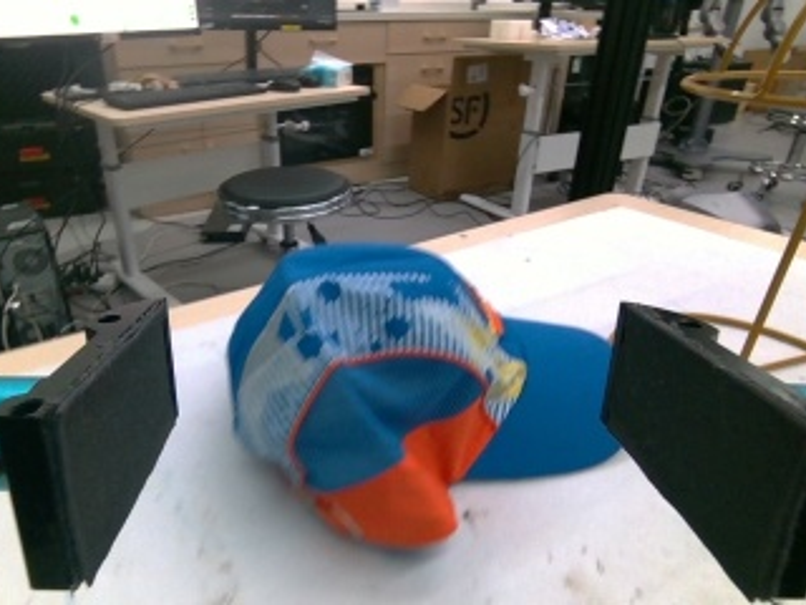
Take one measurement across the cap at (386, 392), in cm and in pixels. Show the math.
Physical span ≈ 17.6 cm
Endpoints: (241, 320), (547, 473)
Span in pixels = √((547 - 241)² + (473 - 320)²) = 342 px
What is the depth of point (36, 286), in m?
1.506
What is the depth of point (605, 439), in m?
0.294
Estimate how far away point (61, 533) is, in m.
0.064
